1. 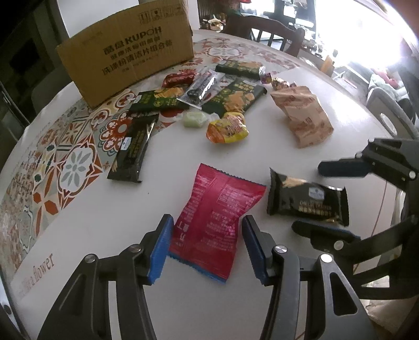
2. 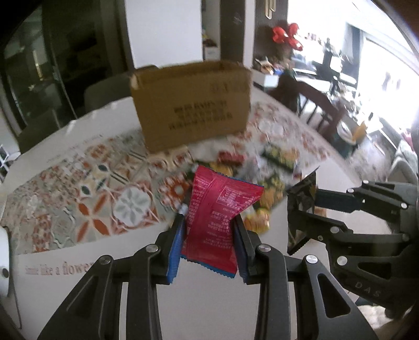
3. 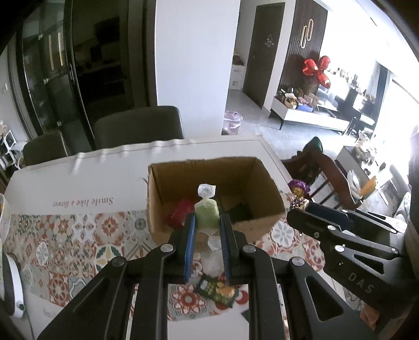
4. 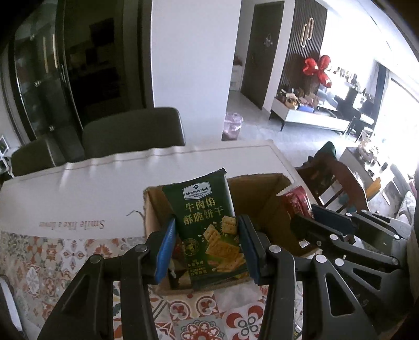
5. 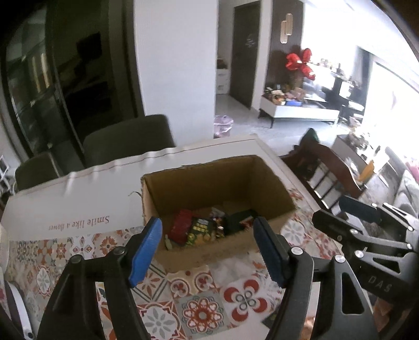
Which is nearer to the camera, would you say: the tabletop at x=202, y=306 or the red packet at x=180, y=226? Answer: Going with the tabletop.
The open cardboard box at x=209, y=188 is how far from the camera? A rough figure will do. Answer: 344 millimetres from the camera.
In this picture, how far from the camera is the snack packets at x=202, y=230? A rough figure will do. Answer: That's 314 millimetres.
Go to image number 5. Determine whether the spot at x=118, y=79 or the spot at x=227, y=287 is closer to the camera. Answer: The spot at x=227, y=287 is closer.
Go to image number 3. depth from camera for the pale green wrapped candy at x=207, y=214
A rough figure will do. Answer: Roughly 118 millimetres from the viewpoint.
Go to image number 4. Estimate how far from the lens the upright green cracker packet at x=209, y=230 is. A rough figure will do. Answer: Roughly 105 millimetres.
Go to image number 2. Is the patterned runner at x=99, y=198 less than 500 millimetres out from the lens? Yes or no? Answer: yes
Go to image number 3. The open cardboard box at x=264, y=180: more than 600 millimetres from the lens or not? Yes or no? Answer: no
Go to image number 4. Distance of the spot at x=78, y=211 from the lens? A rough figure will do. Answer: About 325 millimetres.
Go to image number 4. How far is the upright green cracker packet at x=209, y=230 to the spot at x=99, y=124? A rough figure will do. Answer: Looks like 537 millimetres.
